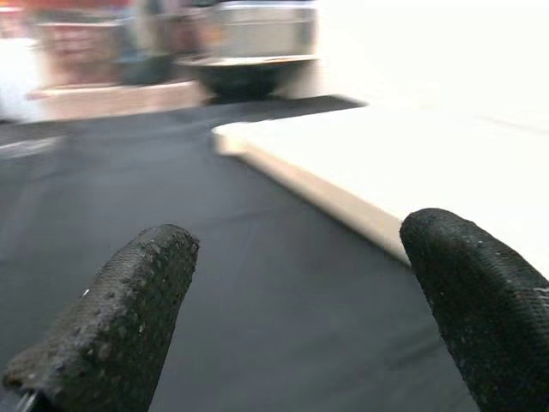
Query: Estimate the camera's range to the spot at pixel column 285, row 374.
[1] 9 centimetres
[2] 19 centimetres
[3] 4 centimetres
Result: [2]
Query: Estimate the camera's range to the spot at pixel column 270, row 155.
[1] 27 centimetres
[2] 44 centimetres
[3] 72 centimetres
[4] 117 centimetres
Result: [2]
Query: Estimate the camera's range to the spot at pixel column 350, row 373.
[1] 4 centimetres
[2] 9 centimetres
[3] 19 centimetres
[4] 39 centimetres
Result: [3]
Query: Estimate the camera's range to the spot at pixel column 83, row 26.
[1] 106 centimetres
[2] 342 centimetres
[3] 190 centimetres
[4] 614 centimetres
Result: [1]
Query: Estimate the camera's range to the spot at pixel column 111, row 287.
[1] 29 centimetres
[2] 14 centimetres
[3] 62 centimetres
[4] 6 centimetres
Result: [4]
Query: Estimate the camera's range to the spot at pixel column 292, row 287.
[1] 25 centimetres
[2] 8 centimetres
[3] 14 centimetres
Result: [1]
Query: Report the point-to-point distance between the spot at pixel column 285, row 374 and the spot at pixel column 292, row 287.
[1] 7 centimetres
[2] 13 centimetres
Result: [1]
